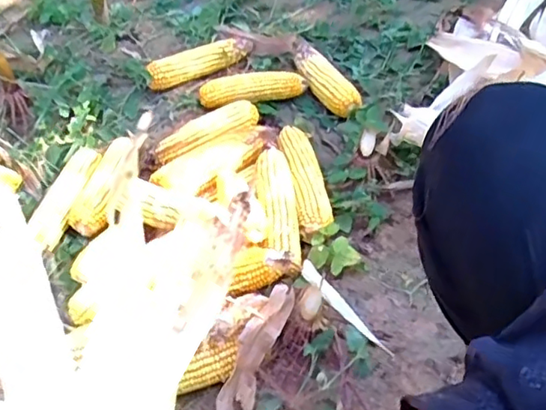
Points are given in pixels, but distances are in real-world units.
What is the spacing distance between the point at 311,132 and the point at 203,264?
0.743 meters

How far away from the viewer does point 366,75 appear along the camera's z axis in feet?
3.565

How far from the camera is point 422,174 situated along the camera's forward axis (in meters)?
0.433

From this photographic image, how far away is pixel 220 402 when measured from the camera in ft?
2.004

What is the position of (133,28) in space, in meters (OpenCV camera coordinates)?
(-0.284, -0.358, 1.209)

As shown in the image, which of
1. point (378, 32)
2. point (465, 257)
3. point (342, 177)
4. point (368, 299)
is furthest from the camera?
point (378, 32)

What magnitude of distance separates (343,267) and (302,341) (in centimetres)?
12.7

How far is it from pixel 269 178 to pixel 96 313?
0.923ft

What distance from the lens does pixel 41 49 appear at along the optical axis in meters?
1.096

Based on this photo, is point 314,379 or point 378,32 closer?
point 314,379

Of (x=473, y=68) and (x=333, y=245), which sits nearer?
(x=333, y=245)

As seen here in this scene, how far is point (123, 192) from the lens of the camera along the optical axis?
0.843 meters

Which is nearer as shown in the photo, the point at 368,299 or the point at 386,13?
the point at 368,299

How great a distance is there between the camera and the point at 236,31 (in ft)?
3.782

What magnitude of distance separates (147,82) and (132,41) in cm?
17.0

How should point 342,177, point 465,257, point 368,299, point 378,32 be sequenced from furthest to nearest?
1. point 378,32
2. point 342,177
3. point 368,299
4. point 465,257

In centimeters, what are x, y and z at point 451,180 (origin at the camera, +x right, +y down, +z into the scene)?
(12.4, -1.7, 41.0)

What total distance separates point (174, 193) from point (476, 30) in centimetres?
67.0

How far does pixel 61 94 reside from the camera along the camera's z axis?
99.8cm

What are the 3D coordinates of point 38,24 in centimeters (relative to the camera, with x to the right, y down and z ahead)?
(-47.4, -36.5, 120.2)

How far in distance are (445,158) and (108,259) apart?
0.505m

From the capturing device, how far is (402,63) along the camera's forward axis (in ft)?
3.606

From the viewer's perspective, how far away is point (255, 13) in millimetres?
1207
